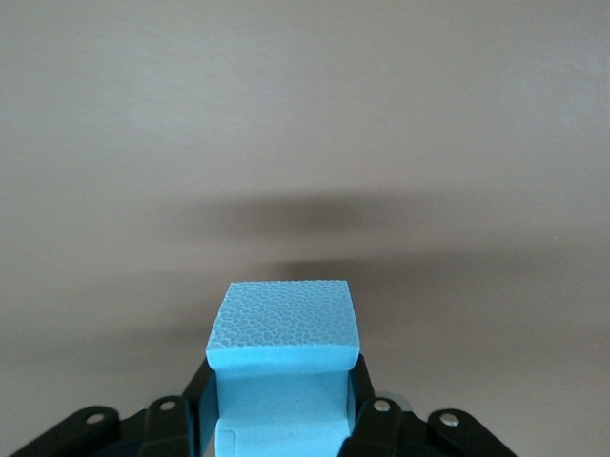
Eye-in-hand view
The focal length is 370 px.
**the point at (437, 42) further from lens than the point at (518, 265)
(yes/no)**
no

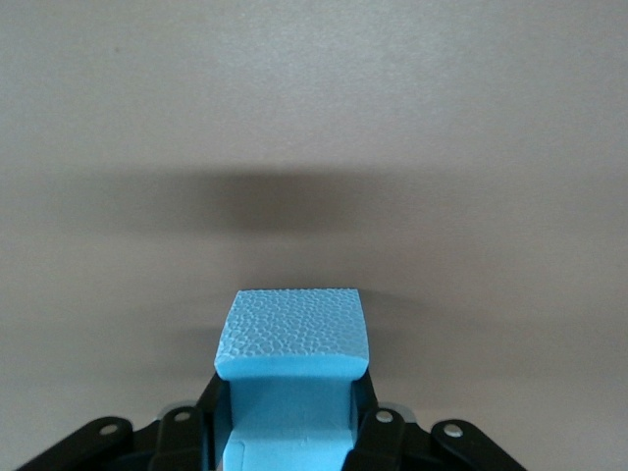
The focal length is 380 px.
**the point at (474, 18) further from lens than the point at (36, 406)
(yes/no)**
no

